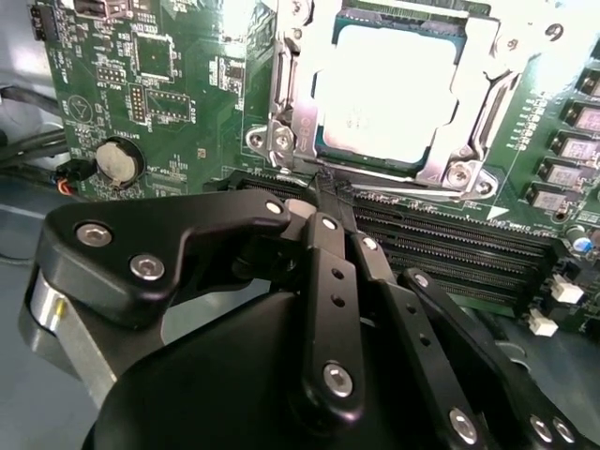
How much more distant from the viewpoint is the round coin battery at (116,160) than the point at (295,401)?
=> 4.3 inches, approximately.
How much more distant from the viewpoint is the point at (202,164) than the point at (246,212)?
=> 2.7 inches, approximately.
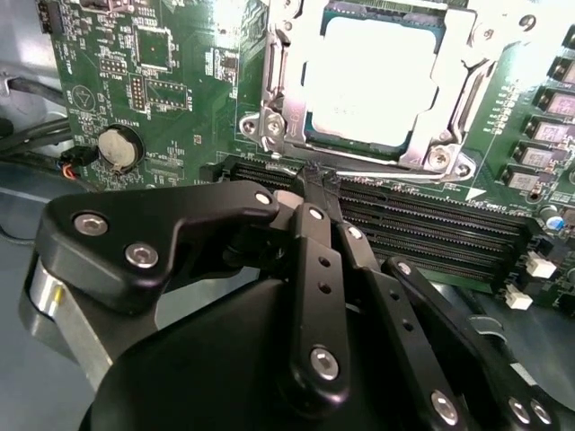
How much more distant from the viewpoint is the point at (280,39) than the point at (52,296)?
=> 2.5 inches, approximately.
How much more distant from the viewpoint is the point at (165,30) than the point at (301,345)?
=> 3.3 inches, approximately.
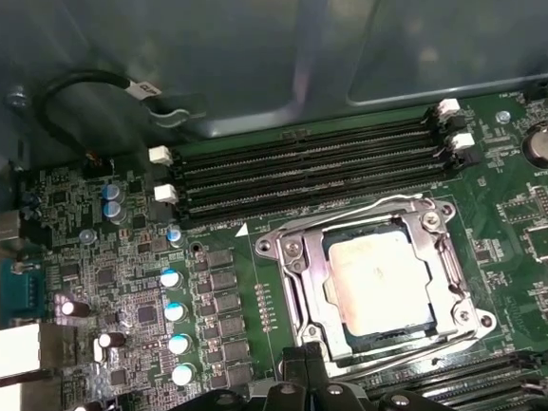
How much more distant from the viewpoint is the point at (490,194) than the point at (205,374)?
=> 1.3 inches, approximately.
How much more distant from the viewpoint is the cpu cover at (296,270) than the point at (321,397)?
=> 2.7 inches, approximately.
